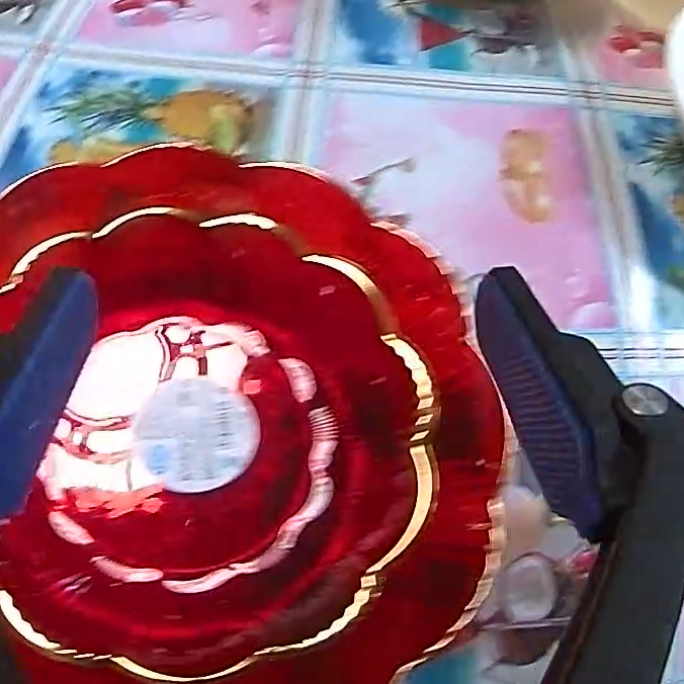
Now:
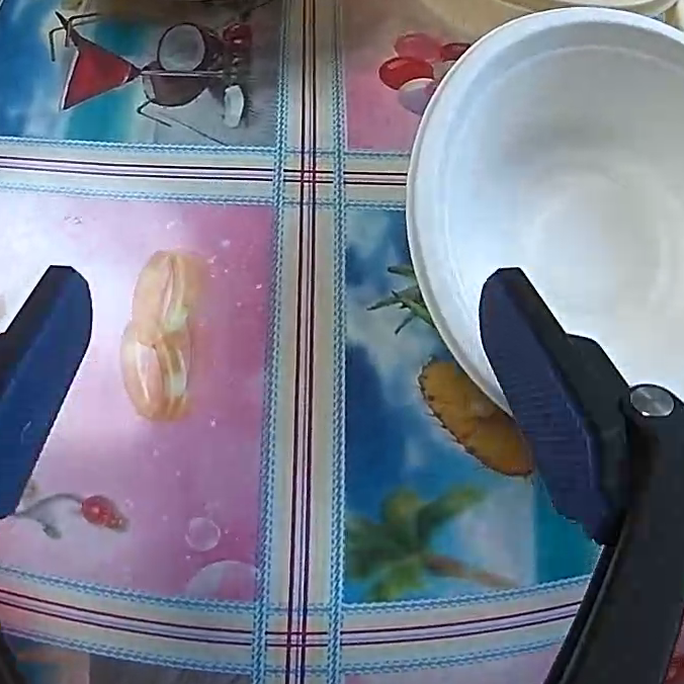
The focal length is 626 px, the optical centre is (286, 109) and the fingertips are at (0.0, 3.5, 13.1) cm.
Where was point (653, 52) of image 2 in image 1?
out of view
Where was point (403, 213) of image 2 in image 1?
[643, 117]
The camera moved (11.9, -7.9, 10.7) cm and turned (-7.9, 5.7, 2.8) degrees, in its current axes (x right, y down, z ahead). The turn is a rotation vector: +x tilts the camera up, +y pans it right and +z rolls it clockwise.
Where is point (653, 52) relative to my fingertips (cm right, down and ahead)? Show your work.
In image 1: out of view, so can't triangulate
Depth by eye ≈ 17.6 cm
Right of the camera ≈ 11.8 cm
Down from the camera ≈ -1.8 cm
From the fingertips = (right, down, depth) − fingertips = (11.8, -1.8, 17.6) − (0.0, 3.5, 13.1) = (11.8, -5.3, 4.5) cm
Between the fingers? no
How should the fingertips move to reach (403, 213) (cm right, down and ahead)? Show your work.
In image 1: (643, 117)
Lens distortion: noticeable, but triangulation still works here
With the camera's turn undone = (643, 117) rotated by (7.9, -5.7, -2.8) degrees = (565, 17)
Parallax in y = 17 − 213 = -196 px
Pixels from centre = 17 − 109 = -92 px
Depth = (focal length × move down − pixels from centre × move ahead) / parallax = (626 × (-7.9) − (-92) × 10.7) / (-196) = (-4945.4 − (-984.4)) / (-196) = -3961 / (-196) = 20.2 cm
Right of the camera ≈ 3.9 cm
Down from the camera ≈ 3.5 cm
From the fingertips = (right, down, depth) − fingertips = (3.9, 3.5, 20.2) − (0.0, 3.5, 13.1) = (3.9, 0.0, 7.1) cm
Between the fingers? no
